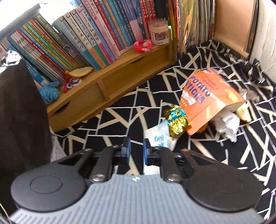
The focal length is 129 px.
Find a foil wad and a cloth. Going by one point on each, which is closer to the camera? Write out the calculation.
Foil wad: at (177, 120), depth ≈ 23.6 cm
Cloth: at (120, 120), depth ≈ 29.7 cm
Compare the depths: 23.6 < 29.7
Closer: foil wad
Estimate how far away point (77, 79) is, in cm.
28.0
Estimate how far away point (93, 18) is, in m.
0.210
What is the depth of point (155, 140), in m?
0.244
